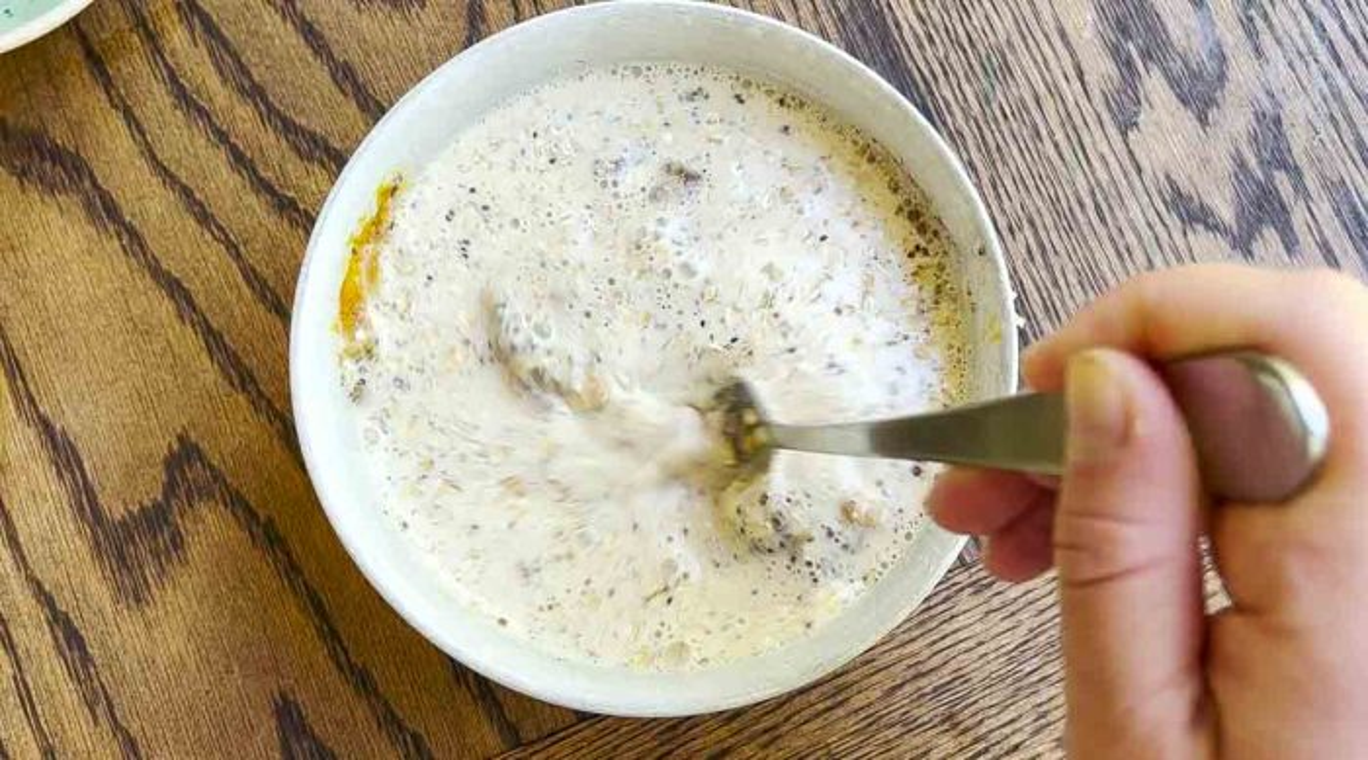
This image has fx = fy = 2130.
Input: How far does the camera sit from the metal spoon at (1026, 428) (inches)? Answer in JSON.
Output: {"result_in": 21.2}
